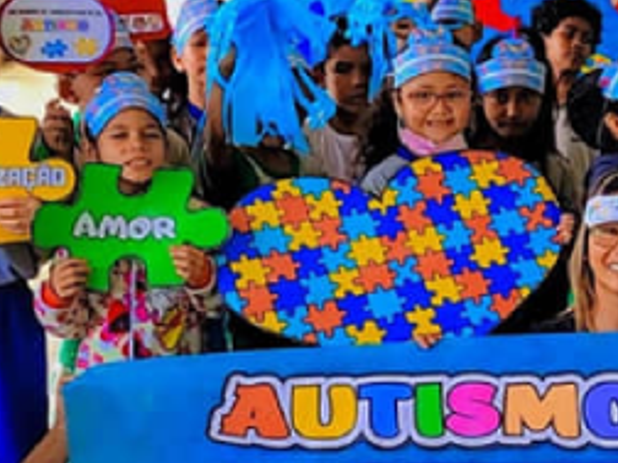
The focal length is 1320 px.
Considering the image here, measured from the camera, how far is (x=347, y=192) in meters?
2.21

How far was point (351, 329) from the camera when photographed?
6.96 feet

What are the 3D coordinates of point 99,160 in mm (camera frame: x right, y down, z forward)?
(-367, -124, 2302)

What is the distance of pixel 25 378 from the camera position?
232 cm

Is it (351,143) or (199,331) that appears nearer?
(199,331)

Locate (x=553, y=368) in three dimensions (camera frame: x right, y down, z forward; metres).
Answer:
(0.38, 0.21, 2.04)

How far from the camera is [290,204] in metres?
2.18

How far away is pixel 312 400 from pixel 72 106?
118 centimetres

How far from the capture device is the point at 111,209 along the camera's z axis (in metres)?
2.06

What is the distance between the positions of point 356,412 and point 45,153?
0.63 m

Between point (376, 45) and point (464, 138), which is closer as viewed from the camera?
point (464, 138)

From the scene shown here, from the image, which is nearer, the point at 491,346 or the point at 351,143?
the point at 491,346

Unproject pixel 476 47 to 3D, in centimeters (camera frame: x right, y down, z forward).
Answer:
(45, -49, 360)

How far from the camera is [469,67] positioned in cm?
241

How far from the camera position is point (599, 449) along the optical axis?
1994 millimetres

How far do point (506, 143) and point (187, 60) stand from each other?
77 cm

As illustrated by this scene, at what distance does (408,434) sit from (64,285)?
0.58 meters

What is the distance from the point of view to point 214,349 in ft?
7.61

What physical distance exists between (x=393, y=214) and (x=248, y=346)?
0.34m

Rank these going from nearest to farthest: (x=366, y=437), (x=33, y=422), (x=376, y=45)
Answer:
(x=366, y=437)
(x=33, y=422)
(x=376, y=45)

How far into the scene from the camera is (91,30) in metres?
2.31

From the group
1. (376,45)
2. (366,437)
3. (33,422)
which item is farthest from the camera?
(376,45)

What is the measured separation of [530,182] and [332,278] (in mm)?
374
